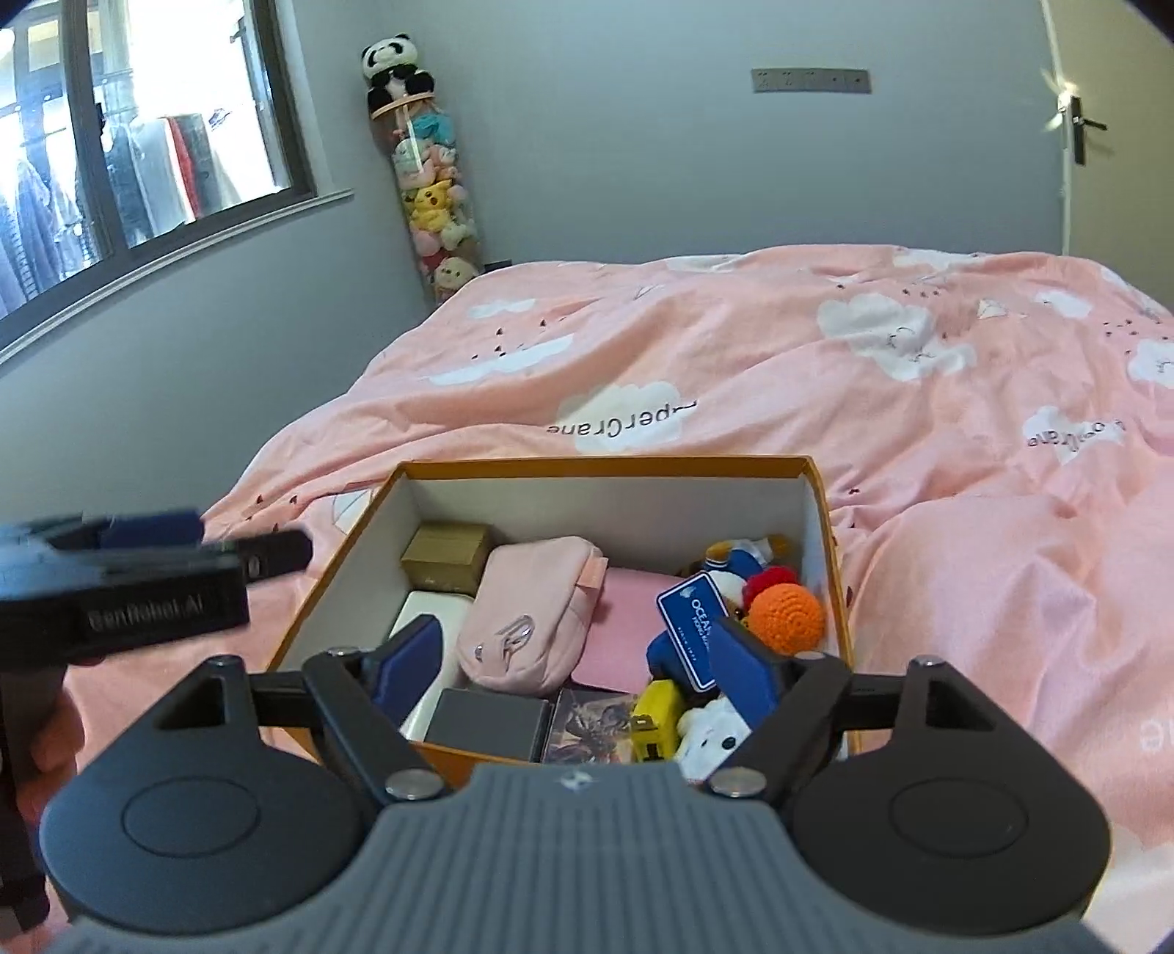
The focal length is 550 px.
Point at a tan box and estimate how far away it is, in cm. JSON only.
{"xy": [444, 555], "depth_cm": 39.4}
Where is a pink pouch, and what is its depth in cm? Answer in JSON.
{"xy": [525, 624], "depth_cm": 34.5}
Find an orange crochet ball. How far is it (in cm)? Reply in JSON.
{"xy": [789, 615], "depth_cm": 26.7}
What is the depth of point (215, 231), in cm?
128.4
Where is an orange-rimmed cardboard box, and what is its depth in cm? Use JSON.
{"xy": [608, 464], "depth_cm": 36.0}
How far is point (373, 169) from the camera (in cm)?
179.2
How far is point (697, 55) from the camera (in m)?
1.43
